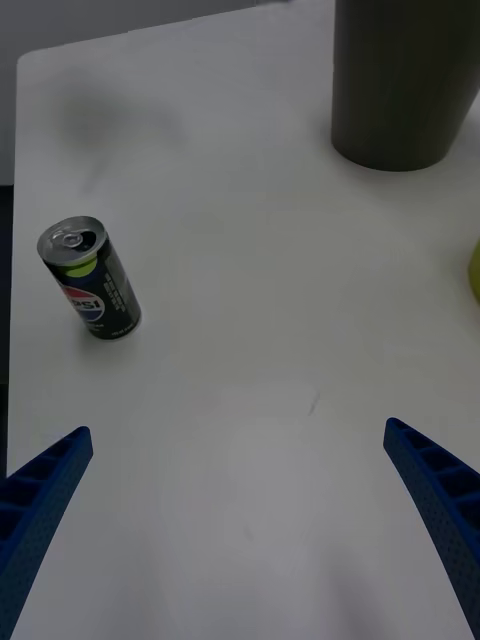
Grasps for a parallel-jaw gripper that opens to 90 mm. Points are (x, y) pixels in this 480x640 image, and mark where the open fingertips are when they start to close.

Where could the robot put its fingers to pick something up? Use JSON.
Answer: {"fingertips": [[40, 286], [129, 250]]}

